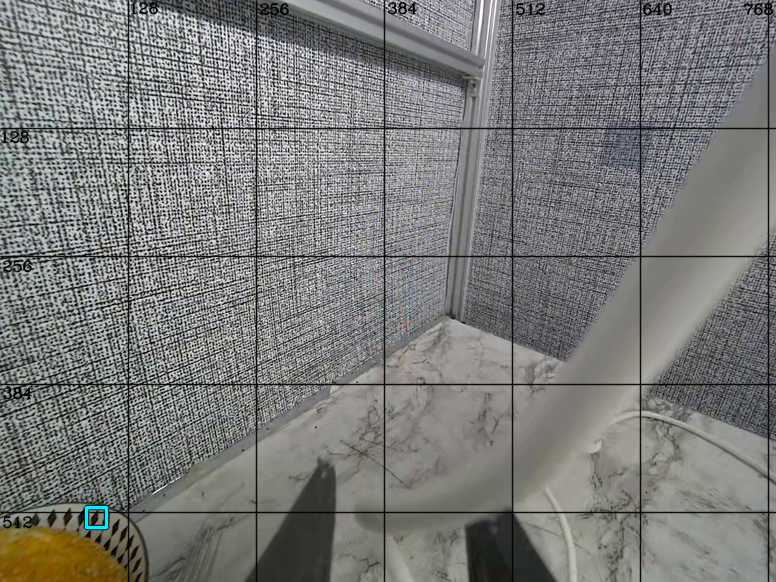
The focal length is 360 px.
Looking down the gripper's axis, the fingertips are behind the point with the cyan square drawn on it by 0.13 m.
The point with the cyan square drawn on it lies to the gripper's left.
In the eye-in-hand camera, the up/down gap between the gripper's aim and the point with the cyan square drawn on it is 0.22 m down.
